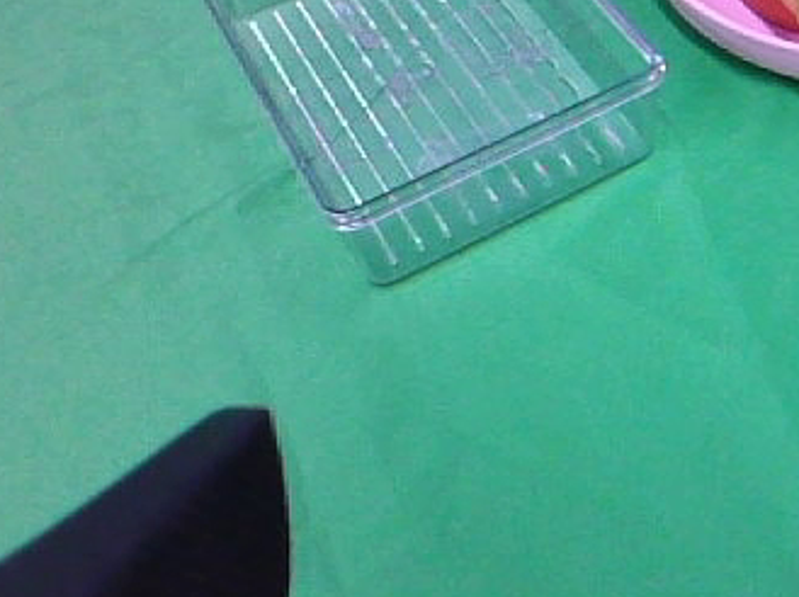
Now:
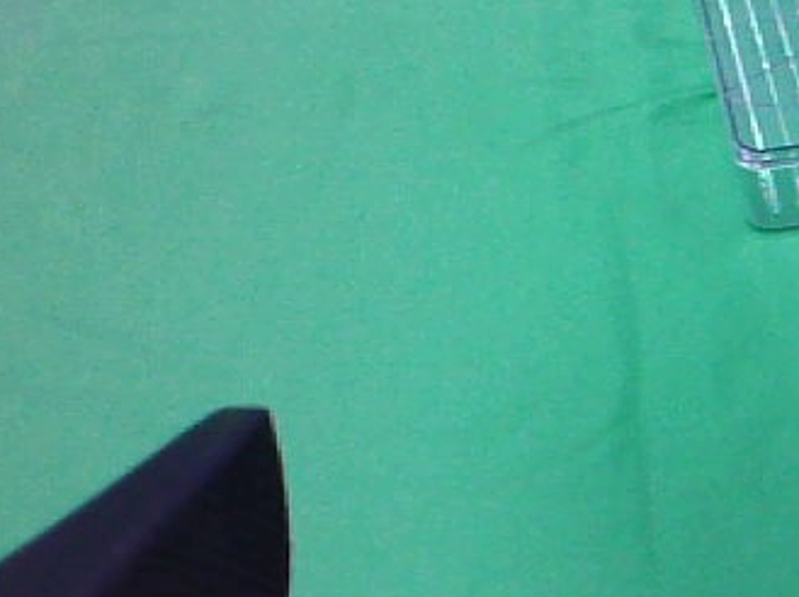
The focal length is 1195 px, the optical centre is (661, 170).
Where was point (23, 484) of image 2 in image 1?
out of view
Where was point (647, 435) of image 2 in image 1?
[325, 529]
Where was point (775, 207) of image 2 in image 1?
[392, 258]
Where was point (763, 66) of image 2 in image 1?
[341, 124]
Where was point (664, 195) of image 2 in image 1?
[276, 283]
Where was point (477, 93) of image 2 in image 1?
[40, 245]
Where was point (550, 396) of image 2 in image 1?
hidden
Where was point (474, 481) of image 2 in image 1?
out of view
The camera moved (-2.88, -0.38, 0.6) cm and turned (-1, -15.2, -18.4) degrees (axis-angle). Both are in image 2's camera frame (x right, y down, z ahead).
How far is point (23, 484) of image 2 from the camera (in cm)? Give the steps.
In image 1: out of view, so can't triangulate
Estimated depth ~ 39.6 cm
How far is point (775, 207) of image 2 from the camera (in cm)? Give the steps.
In image 1: (392, 258)
Lens distortion: small
Corrected for the turn = (392, 258) rotated by (1, 15.2, 18.4) degrees = (698, 198)
Disparity in x = 698 - 775 = -77 px
Pixels from centre = 698 - 661 = 37 px
Depth = (focal length * move right - pixels from centre * move ahead) / disparity = (1195 * (-2.88) - 37 * 0.6) / (-77) = (-3441.6 - 22.2) / (-77) = -3463.8 / (-77) = 45.0 cm
